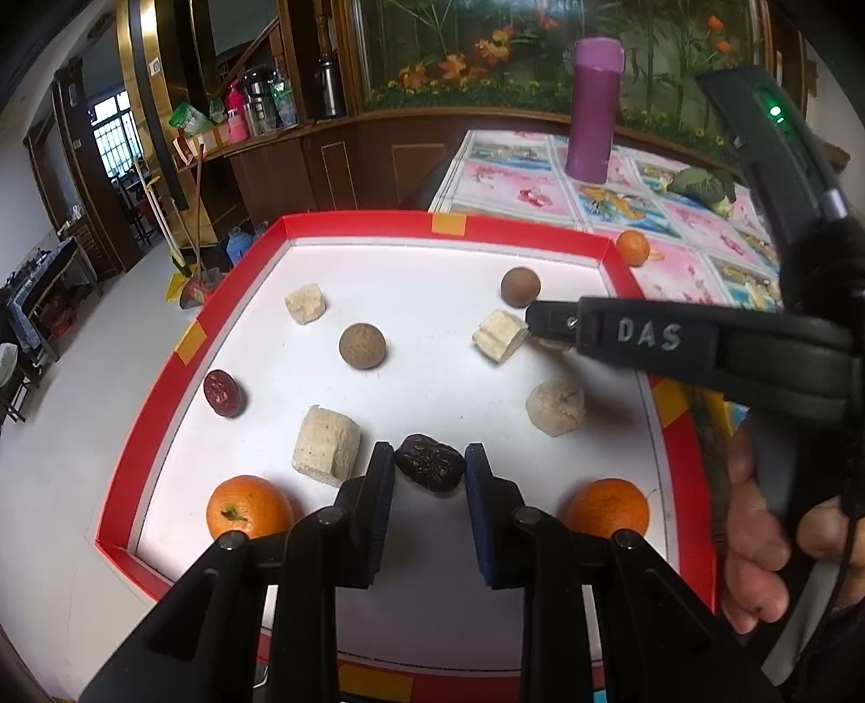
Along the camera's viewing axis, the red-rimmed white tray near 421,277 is 21.4 cm out.
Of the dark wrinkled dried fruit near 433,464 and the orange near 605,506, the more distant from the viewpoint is the dark wrinkled dried fruit.
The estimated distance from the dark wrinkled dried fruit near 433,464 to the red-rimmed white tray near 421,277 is 13.5 cm.
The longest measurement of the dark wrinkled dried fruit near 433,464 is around 2.6 cm.
